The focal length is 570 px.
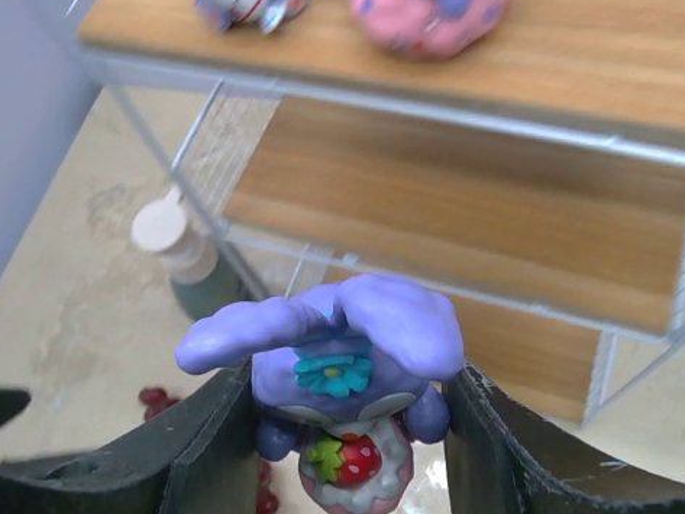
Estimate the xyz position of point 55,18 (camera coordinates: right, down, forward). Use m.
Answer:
(-0.371, -0.308, 0.761)

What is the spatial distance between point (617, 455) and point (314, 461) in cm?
48.8

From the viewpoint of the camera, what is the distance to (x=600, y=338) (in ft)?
1.796

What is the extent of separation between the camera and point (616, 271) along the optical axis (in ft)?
1.074

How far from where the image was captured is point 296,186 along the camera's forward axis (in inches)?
15.76

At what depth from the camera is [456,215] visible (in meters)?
0.366

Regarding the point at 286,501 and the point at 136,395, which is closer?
the point at 286,501

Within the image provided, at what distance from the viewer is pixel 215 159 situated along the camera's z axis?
750 millimetres

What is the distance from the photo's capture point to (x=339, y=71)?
0.214 metres

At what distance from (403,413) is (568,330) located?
0.475 metres

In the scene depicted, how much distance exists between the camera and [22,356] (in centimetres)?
67.0

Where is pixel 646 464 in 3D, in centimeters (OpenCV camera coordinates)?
(28.1, 19.1, 50.3)

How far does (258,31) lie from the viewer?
0.755 feet

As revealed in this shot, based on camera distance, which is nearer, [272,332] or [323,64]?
[272,332]

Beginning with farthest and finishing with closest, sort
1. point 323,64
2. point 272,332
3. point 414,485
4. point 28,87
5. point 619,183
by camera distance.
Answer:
point 28,87 → point 414,485 → point 619,183 → point 323,64 → point 272,332

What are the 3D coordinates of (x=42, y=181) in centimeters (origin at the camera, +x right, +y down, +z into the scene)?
(-41.3, -10.3, 80.1)

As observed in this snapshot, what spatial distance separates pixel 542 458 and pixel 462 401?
0.033 meters

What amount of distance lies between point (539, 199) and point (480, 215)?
39 millimetres

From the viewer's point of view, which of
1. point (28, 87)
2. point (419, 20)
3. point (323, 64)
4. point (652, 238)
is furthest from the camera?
point (28, 87)

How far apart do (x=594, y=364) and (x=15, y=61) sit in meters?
0.776

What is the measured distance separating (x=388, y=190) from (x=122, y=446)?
31.5cm

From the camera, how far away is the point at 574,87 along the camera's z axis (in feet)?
0.633
